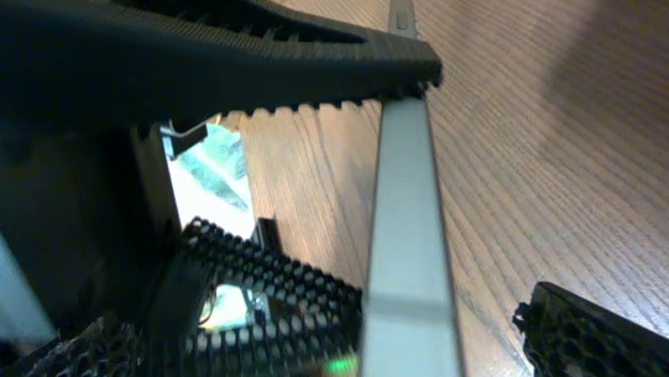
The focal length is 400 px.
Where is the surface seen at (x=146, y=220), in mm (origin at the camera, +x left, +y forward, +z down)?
(57, 119, 10)

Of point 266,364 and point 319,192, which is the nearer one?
point 266,364

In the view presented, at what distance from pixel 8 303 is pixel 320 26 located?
0.261ft

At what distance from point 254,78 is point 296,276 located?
0.08 metres

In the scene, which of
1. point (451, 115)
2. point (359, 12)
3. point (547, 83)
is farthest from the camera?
point (359, 12)

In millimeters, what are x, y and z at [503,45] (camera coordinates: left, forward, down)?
(-97, 234, -82)

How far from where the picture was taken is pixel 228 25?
0.08 metres

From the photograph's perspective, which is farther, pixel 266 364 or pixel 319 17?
pixel 266 364

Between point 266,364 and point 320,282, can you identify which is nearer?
point 266,364

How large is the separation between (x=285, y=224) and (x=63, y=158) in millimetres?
418

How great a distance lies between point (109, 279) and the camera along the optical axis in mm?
103

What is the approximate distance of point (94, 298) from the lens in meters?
0.10

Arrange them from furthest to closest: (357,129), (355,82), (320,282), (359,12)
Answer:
(359,12)
(357,129)
(320,282)
(355,82)

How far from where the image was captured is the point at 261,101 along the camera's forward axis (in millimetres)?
64

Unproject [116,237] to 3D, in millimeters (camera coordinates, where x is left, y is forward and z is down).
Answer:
(60, 107, 14)

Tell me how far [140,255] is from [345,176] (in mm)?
267

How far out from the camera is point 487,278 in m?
0.22

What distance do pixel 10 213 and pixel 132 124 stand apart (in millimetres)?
30

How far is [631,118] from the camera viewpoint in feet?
0.55

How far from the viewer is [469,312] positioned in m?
0.22

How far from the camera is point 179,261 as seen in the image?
0.448 ft

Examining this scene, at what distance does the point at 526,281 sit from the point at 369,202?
155 millimetres

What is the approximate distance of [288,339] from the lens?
0.11 m
